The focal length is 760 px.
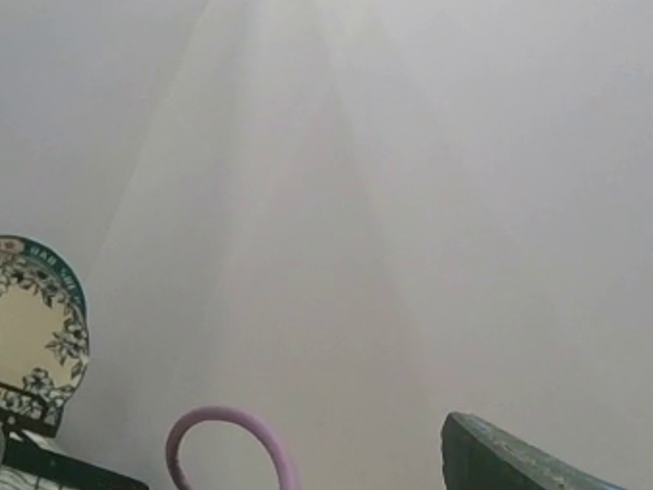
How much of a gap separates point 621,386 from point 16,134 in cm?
79.8

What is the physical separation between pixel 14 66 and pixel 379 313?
0.55m

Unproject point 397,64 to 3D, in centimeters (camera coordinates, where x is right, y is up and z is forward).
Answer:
(8.4, 22.1, 99.2)

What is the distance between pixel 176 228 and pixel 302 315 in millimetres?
250

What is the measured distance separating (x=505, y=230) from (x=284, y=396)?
37.0 cm

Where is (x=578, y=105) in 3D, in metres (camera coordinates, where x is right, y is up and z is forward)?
(0.274, 0.150, 0.897)

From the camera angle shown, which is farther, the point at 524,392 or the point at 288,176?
the point at 288,176

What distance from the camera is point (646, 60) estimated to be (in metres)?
0.87

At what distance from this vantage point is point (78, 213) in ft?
3.72

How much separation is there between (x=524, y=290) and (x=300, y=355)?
30.8 centimetres

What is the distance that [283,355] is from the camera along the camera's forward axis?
105.3 cm

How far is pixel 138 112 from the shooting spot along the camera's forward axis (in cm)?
113.1

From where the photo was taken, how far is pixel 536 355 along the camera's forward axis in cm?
90.5

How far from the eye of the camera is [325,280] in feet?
3.36

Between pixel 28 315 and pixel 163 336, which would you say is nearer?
pixel 28 315

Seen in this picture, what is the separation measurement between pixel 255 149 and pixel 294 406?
36.3cm

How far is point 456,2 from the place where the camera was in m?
0.96

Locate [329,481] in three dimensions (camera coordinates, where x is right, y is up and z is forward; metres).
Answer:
(0.005, -0.323, 1.016)

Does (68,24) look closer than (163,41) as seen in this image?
Yes

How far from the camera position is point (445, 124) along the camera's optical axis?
0.96 m

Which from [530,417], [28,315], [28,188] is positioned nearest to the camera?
[28,315]

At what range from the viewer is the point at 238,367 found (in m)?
1.08

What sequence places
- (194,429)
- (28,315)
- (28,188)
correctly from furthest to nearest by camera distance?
(194,429) → (28,188) → (28,315)
